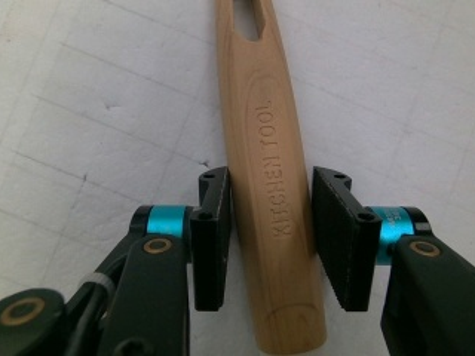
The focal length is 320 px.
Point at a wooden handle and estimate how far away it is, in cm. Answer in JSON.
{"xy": [263, 140], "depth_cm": 8.3}
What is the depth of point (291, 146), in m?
0.084
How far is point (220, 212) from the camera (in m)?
0.070
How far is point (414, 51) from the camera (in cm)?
11.2
